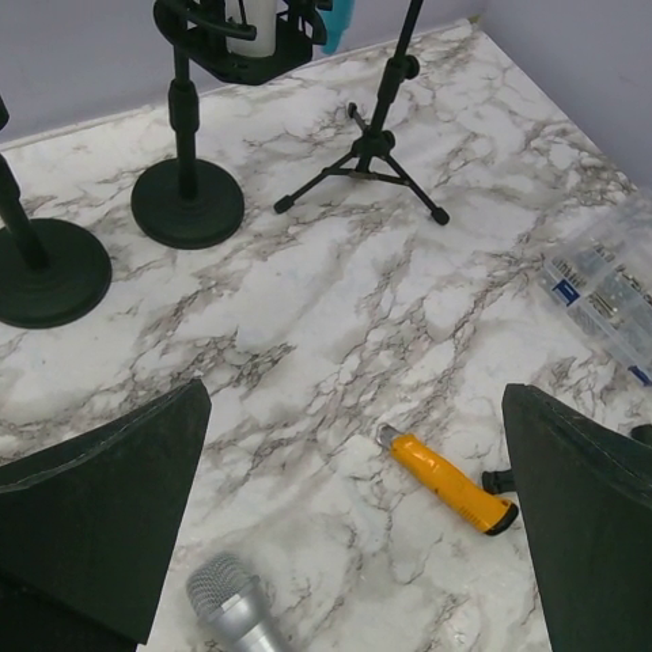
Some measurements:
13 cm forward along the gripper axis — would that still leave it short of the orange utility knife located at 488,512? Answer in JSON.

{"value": false}

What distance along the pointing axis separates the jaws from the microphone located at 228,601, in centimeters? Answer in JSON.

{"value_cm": 0.9}

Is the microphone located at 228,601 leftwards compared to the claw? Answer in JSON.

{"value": true}

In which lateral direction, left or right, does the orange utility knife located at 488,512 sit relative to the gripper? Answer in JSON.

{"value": "right"}

